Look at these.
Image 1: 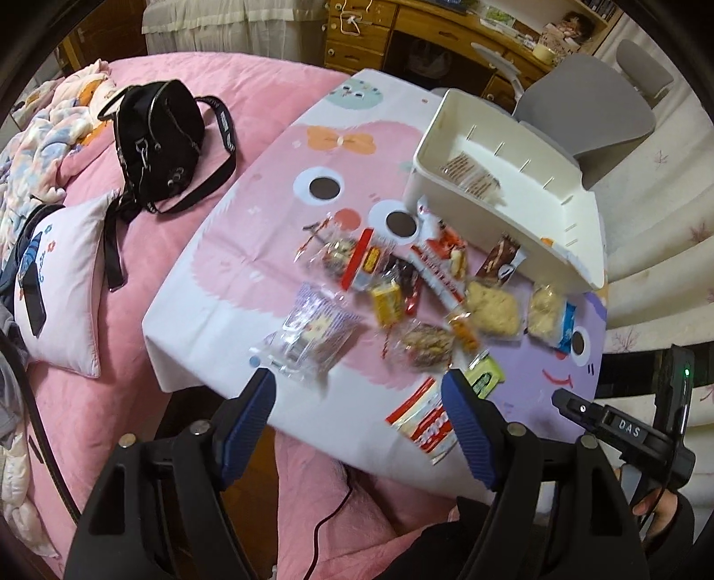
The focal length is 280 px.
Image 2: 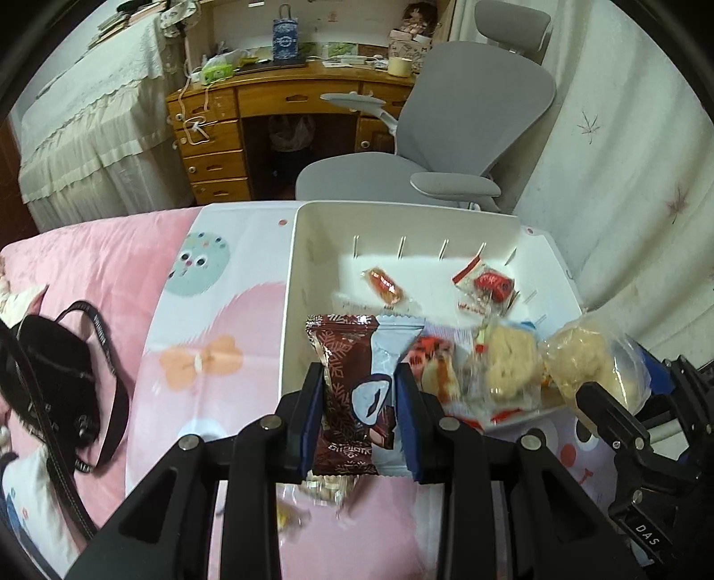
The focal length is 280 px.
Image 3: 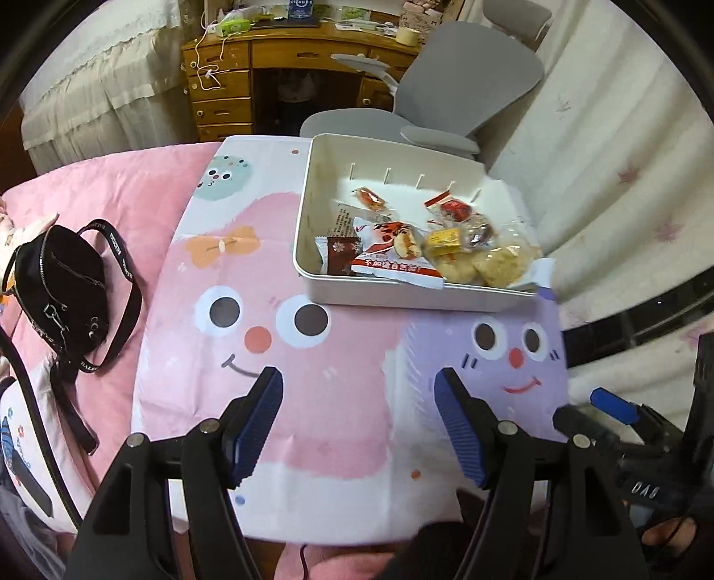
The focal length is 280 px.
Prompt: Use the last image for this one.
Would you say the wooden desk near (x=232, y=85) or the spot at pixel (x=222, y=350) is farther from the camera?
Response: the wooden desk near (x=232, y=85)

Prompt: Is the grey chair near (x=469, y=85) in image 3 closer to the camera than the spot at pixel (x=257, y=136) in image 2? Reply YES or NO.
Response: YES

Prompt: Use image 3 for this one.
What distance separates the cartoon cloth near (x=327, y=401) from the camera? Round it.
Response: 31 centimetres

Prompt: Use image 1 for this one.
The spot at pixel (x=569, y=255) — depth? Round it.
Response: 27 centimetres

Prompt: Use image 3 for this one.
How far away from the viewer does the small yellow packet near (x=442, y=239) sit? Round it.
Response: 34 centimetres

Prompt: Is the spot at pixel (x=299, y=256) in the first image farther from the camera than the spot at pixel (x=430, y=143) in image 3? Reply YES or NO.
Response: NO

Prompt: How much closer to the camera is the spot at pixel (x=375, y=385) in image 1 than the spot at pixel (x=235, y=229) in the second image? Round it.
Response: 9 centimetres

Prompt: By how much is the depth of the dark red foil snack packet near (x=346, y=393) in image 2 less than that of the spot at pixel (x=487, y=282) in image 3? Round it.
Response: 23 centimetres

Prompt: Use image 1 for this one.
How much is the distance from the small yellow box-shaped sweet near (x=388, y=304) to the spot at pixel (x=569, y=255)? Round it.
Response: 25 centimetres

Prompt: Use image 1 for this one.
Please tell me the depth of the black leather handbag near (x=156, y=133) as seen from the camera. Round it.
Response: 34 centimetres

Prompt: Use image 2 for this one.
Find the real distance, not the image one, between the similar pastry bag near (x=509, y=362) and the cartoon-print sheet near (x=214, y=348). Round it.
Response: 32 centimetres

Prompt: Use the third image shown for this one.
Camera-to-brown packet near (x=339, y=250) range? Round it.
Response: 31 centimetres

